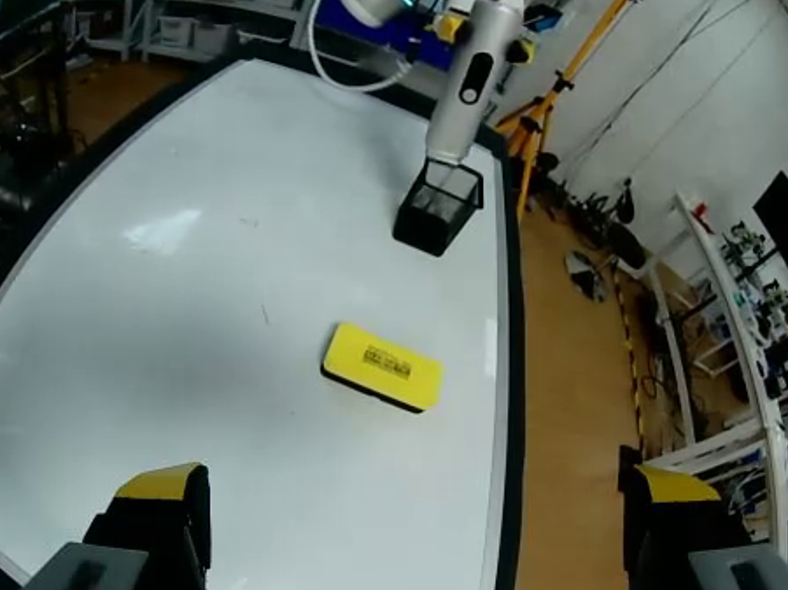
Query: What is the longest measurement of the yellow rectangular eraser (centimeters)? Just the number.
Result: 10.8
